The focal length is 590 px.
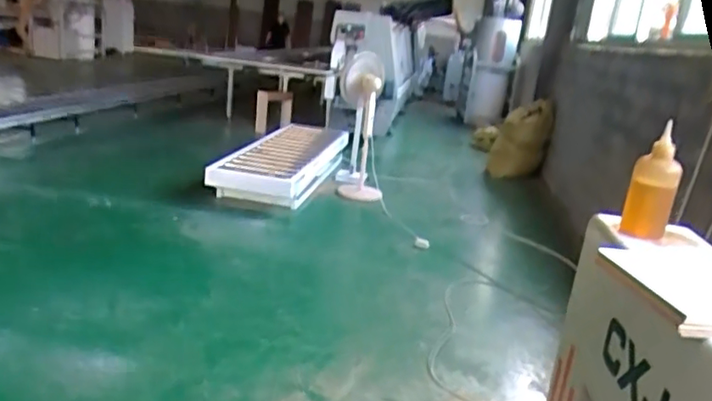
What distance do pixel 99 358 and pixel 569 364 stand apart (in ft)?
7.096

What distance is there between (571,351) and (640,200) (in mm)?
243

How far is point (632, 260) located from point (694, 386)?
0.178m

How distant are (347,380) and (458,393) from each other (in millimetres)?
505

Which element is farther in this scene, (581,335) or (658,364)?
(581,335)

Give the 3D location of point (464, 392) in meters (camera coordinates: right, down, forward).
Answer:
(0.491, 0.868, 2.674)

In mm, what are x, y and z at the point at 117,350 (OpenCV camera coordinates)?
(-1011, 635, 2523)

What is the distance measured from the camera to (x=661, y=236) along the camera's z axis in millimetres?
830

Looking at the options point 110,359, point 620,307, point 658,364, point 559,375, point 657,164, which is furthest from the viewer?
point 110,359

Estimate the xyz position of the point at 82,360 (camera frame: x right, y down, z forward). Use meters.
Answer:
(-1.136, 0.665, 2.476)

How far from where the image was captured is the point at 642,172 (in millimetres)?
801

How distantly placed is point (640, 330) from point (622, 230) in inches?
8.27

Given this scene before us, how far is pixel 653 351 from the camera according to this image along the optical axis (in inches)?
24.49

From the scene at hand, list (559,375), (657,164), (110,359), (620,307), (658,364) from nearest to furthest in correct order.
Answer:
(658,364) → (620,307) → (657,164) → (559,375) → (110,359)

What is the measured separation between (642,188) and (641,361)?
0.268 m

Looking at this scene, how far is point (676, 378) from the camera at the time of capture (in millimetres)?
552

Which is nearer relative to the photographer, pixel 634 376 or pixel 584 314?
pixel 634 376

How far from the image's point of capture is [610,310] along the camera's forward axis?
0.744m

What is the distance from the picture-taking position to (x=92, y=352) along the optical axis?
98.38 inches

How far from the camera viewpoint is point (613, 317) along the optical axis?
737 mm

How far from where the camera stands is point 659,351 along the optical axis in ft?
1.978

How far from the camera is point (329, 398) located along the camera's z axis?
2572 mm

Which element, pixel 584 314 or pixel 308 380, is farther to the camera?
pixel 308 380
